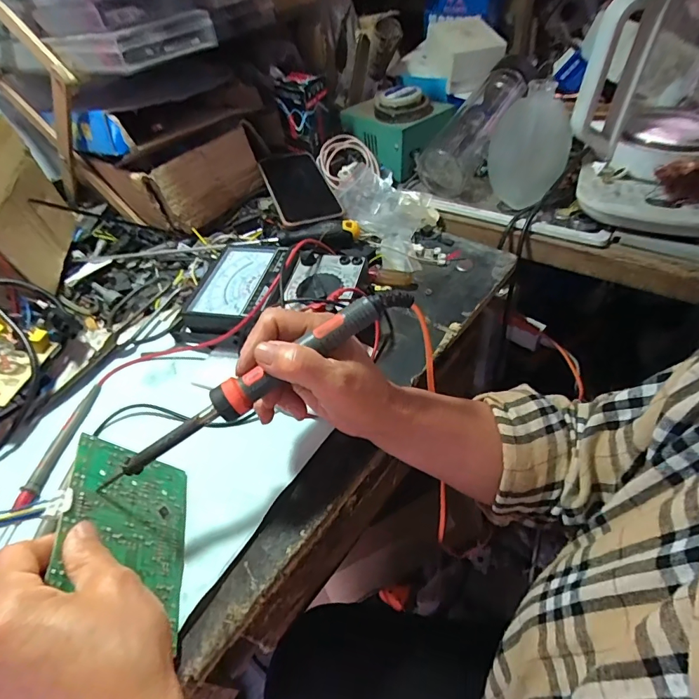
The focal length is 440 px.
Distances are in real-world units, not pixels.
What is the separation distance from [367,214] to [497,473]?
0.357 m

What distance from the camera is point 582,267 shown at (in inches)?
19.75

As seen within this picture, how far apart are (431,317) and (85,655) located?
0.367 metres

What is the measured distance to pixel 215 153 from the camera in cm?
54.2

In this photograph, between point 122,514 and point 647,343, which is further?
point 647,343

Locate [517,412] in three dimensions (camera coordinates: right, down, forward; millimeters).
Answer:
(138, 51, 359)

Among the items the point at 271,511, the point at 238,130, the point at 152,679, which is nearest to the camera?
the point at 152,679

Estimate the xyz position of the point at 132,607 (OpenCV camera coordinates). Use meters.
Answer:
(-0.105, 0.125, 0.213)

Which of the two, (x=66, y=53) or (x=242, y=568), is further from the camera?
(x=66, y=53)

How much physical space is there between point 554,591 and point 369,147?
576 millimetres

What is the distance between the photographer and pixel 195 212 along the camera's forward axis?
0.548 metres

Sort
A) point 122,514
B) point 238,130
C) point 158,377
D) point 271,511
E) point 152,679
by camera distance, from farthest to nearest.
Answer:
point 238,130
point 158,377
point 271,511
point 122,514
point 152,679

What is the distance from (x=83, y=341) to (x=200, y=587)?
12.28 inches

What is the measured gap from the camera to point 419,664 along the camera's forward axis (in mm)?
436

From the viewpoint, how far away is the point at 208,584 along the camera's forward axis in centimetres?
29.9

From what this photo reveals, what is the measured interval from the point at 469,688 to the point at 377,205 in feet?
1.762

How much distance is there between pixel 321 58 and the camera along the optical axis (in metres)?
0.647

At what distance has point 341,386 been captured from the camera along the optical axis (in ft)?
0.922

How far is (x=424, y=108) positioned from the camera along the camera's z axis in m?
0.595

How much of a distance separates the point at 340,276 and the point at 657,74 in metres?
0.532

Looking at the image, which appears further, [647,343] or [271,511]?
[647,343]

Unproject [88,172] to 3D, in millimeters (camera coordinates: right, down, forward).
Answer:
(-344, -233, 577)

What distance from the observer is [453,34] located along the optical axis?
664 millimetres
